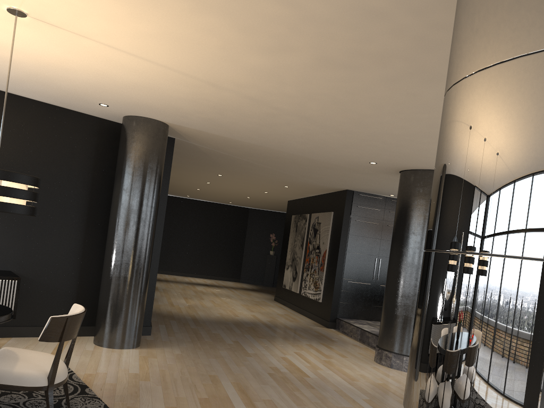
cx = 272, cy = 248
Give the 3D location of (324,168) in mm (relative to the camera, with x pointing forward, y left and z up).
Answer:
(7260, -810, 1243)

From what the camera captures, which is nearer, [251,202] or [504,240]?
[504,240]

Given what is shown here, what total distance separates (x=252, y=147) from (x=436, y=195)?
4.96 metres

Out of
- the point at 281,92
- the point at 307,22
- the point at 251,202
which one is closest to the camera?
the point at 307,22

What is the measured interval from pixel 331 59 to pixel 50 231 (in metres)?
4.00

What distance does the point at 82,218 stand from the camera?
5771 millimetres

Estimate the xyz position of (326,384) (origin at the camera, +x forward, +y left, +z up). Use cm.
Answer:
(516, -60, -150)

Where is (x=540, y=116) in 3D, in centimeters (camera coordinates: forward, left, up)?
(132, -75, 37)

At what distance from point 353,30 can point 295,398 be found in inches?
129

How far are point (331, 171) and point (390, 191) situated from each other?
1.76 m

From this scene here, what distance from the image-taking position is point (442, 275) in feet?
5.15

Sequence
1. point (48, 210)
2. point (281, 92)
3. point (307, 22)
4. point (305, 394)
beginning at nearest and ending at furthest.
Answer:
point (307, 22) < point (281, 92) < point (305, 394) < point (48, 210)

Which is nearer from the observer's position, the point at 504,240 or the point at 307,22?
the point at 504,240

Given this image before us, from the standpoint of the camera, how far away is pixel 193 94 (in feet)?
14.4

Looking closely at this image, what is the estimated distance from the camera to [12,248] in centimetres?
533

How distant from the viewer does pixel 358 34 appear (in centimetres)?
277

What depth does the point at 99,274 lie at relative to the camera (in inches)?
235

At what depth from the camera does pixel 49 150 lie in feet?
18.0

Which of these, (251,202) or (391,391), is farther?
(251,202)

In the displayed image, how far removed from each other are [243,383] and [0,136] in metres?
3.10

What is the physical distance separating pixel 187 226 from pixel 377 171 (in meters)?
10.5

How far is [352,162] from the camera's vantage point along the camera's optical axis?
257 inches

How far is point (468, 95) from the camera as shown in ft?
5.10
